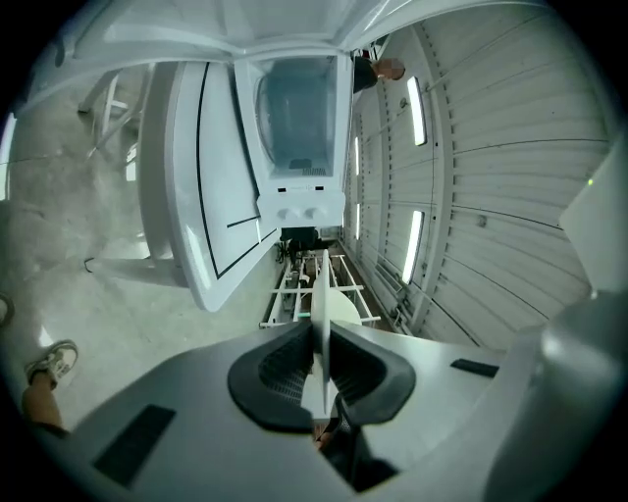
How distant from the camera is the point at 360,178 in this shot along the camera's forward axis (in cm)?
458.6

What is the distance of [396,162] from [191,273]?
3.967 m

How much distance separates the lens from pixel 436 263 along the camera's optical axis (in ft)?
6.267

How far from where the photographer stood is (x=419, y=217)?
1.925 m

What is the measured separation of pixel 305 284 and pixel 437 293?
9.019ft

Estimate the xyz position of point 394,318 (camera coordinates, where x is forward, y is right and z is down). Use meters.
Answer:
(2.829, 1.712, 1.489)

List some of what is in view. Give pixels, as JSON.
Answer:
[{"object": "dish", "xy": [321, 305]}]

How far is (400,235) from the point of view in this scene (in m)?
3.125

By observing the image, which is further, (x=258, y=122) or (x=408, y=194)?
(x=408, y=194)

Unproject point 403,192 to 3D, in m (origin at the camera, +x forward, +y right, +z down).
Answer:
(2.822, 1.898, -1.233)

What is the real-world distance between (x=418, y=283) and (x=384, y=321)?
3.763 ft

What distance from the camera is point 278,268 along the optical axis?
381.2 cm

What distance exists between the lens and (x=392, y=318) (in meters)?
2.878

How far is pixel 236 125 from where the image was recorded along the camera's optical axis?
10.22 inches

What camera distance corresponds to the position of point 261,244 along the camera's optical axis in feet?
1.569

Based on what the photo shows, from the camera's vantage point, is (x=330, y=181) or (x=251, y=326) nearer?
(x=330, y=181)

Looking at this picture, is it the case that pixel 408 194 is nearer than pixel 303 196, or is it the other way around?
pixel 303 196

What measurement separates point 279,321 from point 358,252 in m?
3.645
